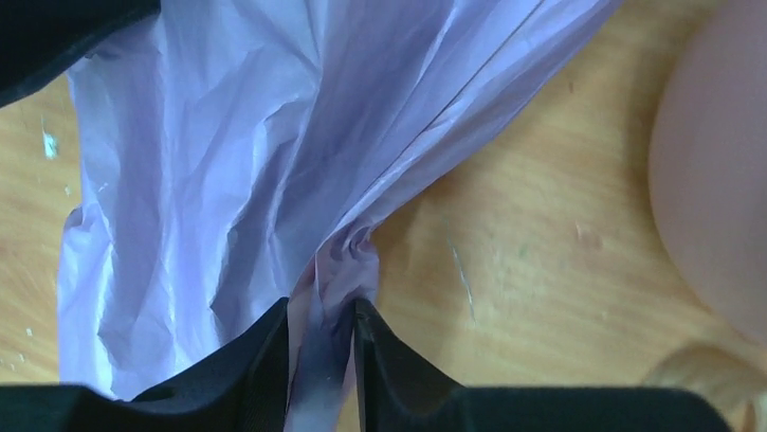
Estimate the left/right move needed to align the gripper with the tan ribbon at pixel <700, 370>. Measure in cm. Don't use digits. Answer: Twelve centimetres to the right
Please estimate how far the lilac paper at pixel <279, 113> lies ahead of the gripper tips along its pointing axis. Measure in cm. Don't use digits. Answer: Five centimetres
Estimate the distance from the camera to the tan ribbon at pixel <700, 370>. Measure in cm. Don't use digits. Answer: Fifteen centimetres
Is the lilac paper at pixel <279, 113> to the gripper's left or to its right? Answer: Left
